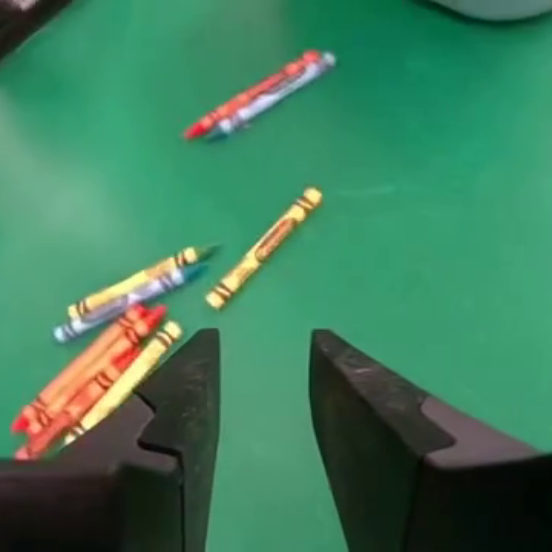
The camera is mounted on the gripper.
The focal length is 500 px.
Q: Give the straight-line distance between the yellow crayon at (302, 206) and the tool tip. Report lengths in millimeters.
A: 156 millimeters.
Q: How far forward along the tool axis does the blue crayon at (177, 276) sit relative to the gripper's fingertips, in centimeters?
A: 14.6 centimeters.
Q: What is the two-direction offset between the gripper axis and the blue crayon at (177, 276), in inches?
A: Left by 1.4 inches, down by 1.5 inches.
